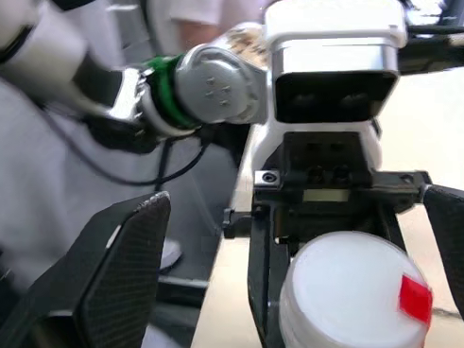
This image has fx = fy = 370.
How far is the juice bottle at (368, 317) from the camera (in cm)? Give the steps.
True size ≈ 3.7 cm
Opposite edges: (280, 317), (430, 317)
Apparent size = 430 − 280 = 150 px
Distance = focal length × true size / apparent size = 370 × 3.7 / 150 = 9.1 cm
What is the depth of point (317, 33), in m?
0.113
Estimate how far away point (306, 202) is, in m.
0.147
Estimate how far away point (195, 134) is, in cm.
34.2
